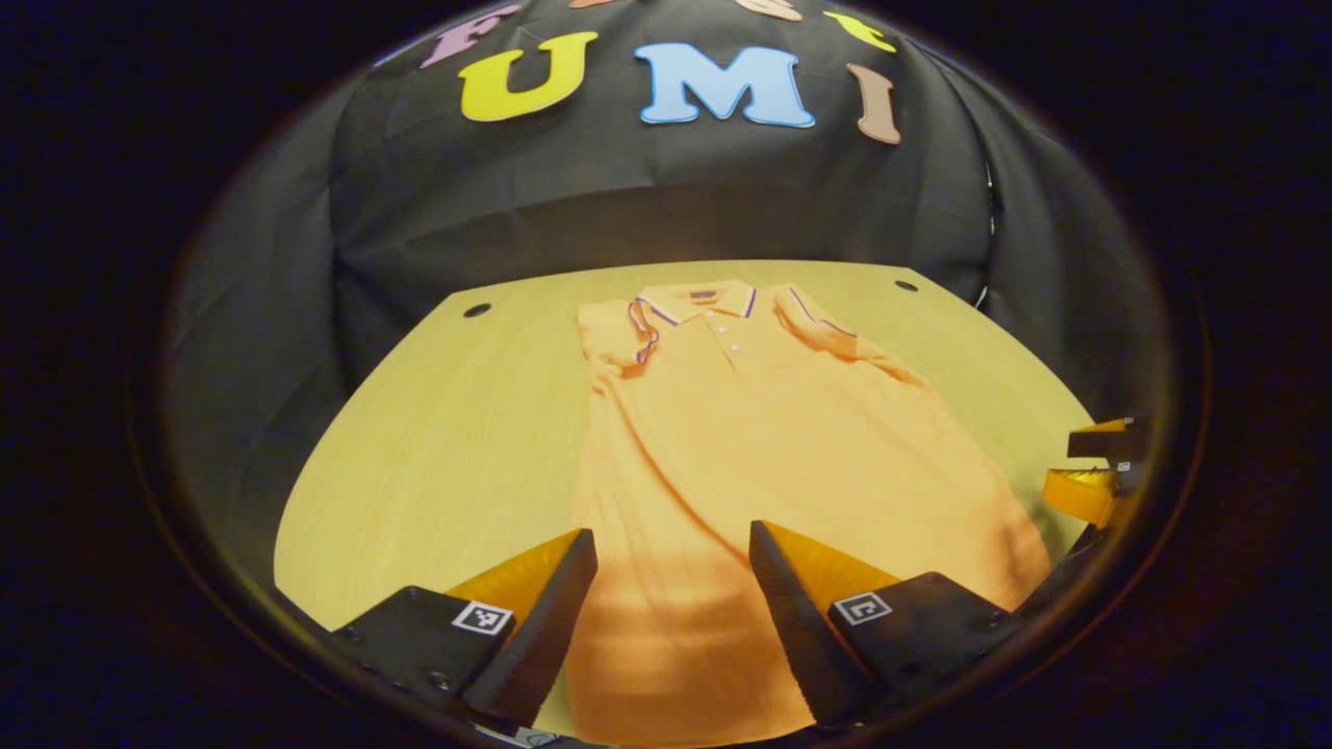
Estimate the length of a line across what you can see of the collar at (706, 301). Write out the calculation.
True size: about 15.6 cm
Endpoints: (649, 306), (756, 298)
Size in the image = sqrt((756 - 649)^2 + (306 - 298)^2) = 107 px
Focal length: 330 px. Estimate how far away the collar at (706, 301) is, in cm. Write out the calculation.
Distance from the camera = focal length * true size / size in the image = 330 * 15.6 / 107 = 48.1 cm
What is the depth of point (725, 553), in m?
0.183
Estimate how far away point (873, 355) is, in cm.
32.6
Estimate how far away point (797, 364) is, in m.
0.335
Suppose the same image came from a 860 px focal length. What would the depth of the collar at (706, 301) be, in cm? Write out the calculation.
Distance from the camera = focal length * true size / size in the image = 860 * 15.6 / 107 = 125.4 cm
